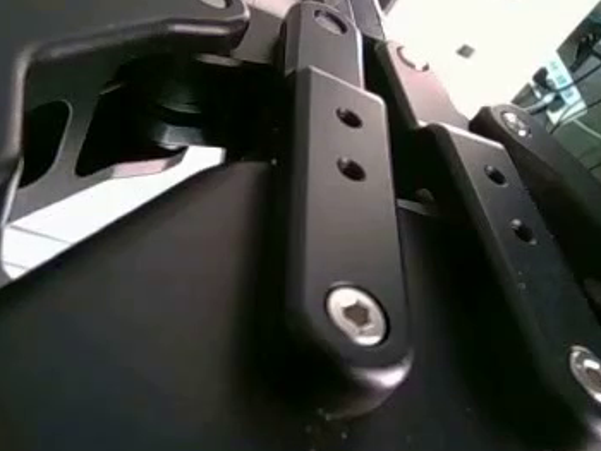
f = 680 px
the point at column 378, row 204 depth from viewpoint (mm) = 87
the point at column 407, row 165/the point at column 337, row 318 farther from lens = point at column 407, row 165
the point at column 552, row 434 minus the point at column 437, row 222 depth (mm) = -25
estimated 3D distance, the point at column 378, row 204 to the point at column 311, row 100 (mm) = 20
